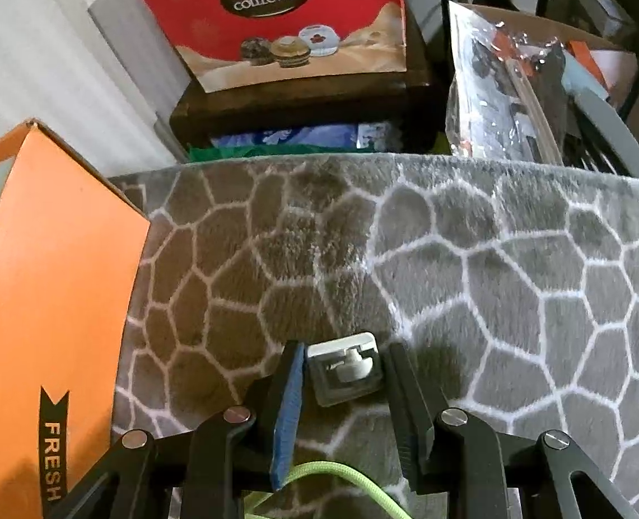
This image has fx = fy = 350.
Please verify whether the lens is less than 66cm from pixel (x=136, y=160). yes
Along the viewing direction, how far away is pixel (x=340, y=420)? 12.1cm
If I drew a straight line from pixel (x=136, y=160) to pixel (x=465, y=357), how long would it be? 50.1cm
